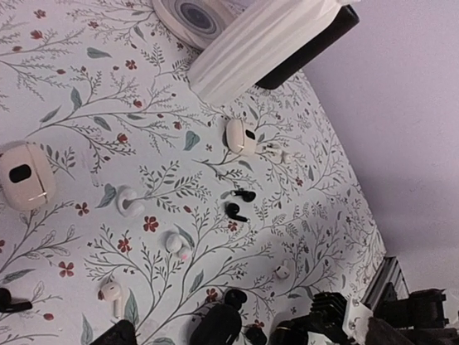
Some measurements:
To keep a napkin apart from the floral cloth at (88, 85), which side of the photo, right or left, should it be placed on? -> Right
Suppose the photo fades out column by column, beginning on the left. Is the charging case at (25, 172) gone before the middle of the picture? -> Yes
